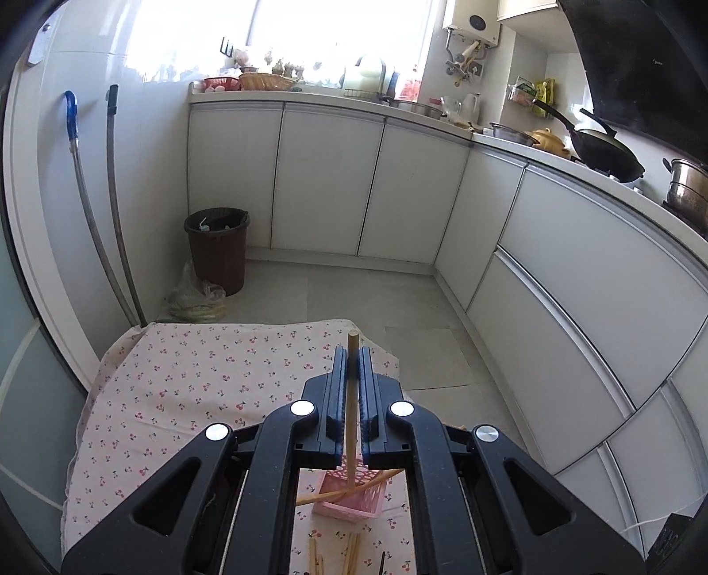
By what amount is point 547,427 deeper than point 348,421? Give it in cm. approx. 43.3 cm
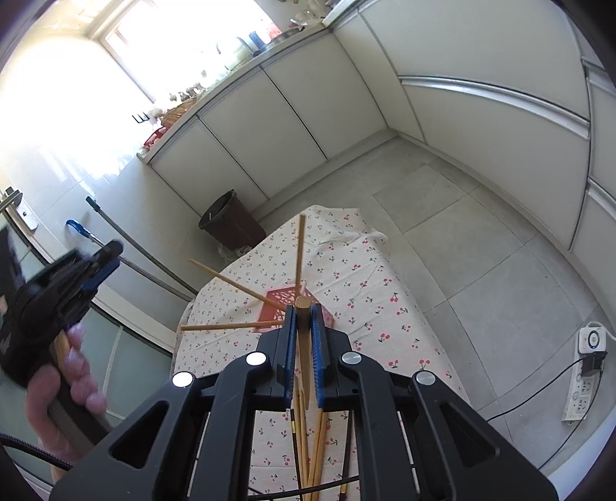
By what amount is point 431,225 deeper than point 389,369? Give it in cm. approx. 42.1 cm
